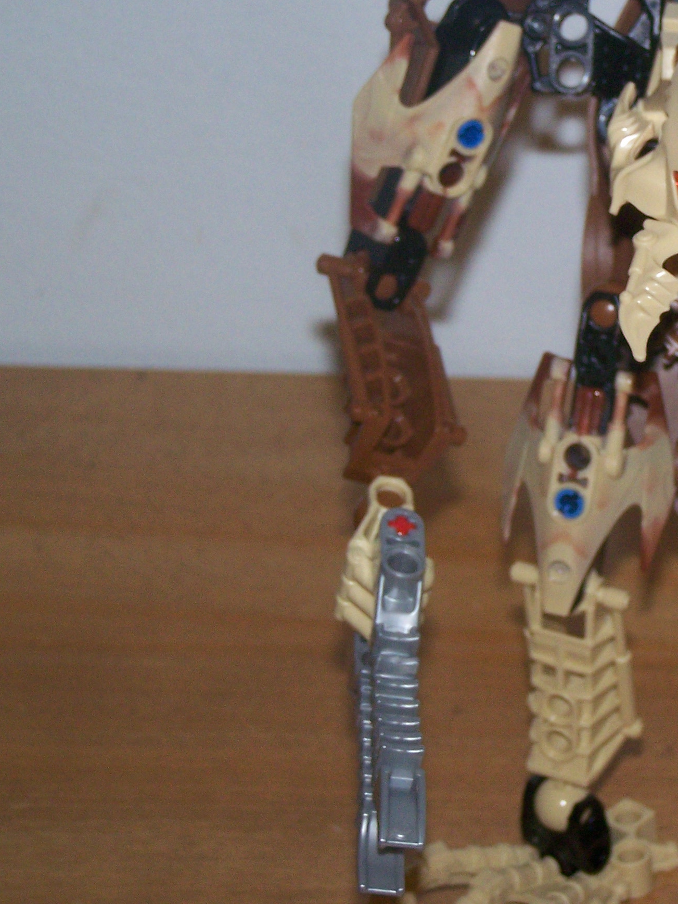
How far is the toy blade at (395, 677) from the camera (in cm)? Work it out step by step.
Edges: (390, 508), (390, 895)
Real size ≈ 6.6 cm
Apparent size = 895 - 508 = 387 px
Focal length ≈ 3990 px
Depth = focal length · real size / apparent size = 3990 · 6.6 / 387 = 68.0 cm
